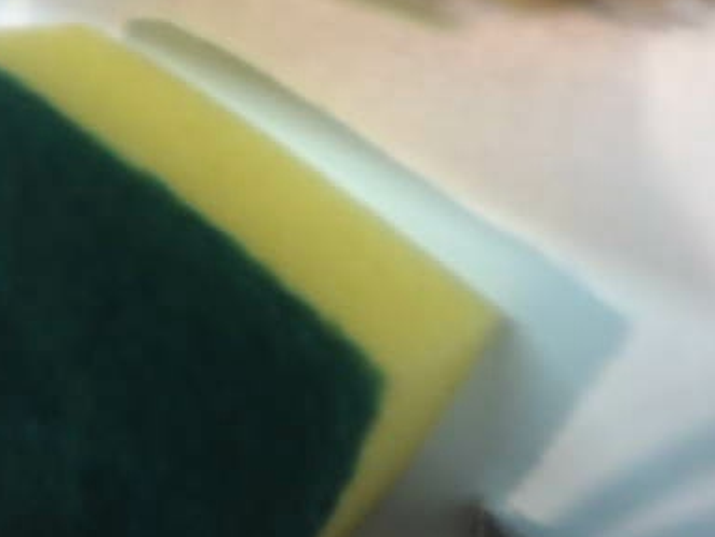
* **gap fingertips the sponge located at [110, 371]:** 2 centimetres
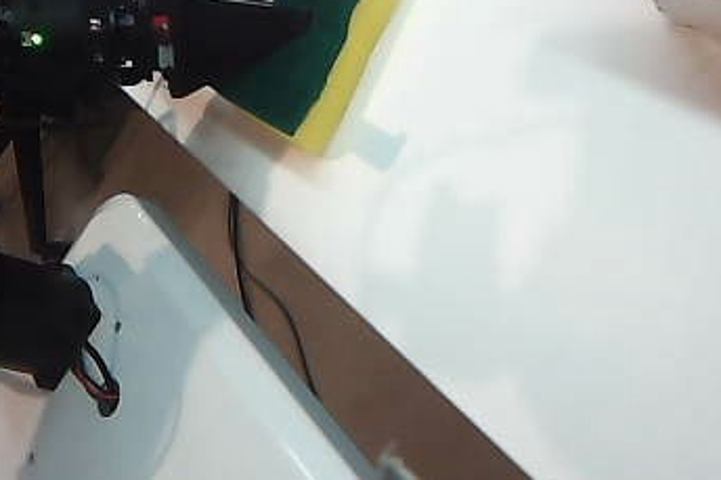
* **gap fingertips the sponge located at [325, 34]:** 39 centimetres
